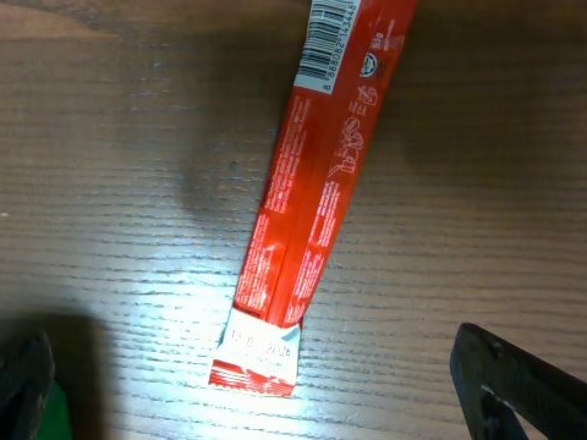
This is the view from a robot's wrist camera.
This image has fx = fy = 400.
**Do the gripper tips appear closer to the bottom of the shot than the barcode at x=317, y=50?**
yes

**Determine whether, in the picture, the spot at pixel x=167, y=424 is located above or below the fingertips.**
below

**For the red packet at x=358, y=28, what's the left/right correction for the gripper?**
3.7cm to the right

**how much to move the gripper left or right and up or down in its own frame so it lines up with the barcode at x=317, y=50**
2.4cm to the right and 6.7cm up

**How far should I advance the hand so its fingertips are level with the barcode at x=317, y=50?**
7.0cm

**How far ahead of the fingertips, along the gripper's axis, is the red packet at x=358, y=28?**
7.1cm

